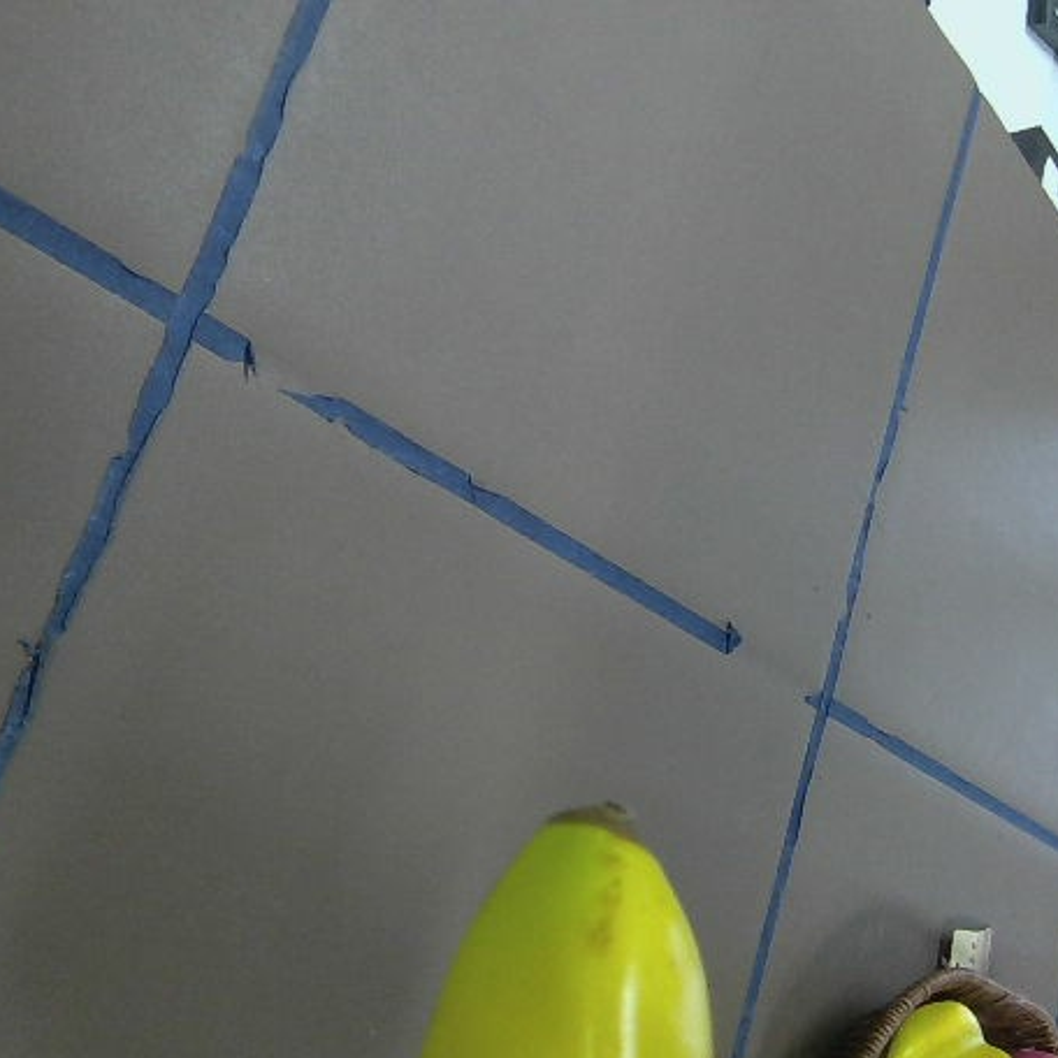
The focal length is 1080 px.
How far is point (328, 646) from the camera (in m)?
0.372
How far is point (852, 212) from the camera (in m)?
0.575
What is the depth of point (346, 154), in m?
0.370
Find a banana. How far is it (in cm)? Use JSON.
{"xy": [569, 1010], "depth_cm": 14.0}
